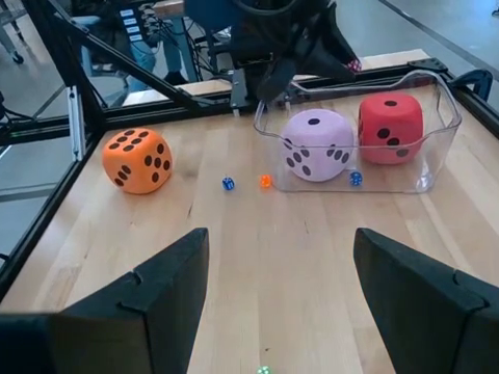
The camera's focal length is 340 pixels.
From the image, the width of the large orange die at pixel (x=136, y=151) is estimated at 4.1 inches.
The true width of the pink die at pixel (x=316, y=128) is 3.9 inches.
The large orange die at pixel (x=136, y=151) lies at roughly 19.9 inches from the camera.
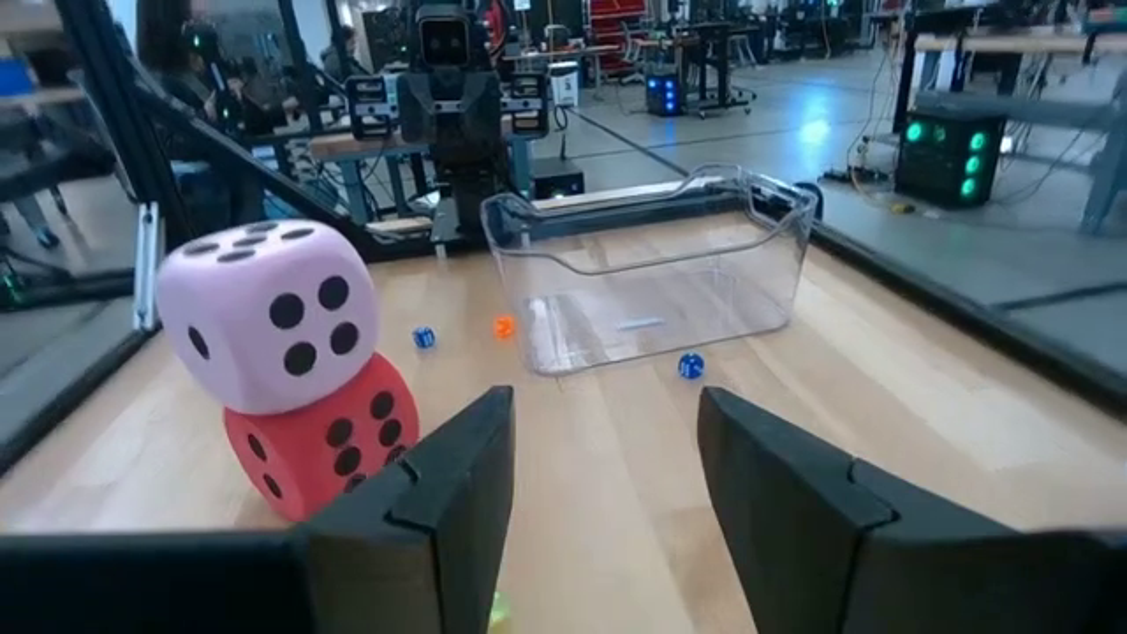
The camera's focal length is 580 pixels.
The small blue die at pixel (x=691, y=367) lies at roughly 16.8 inches from the camera.
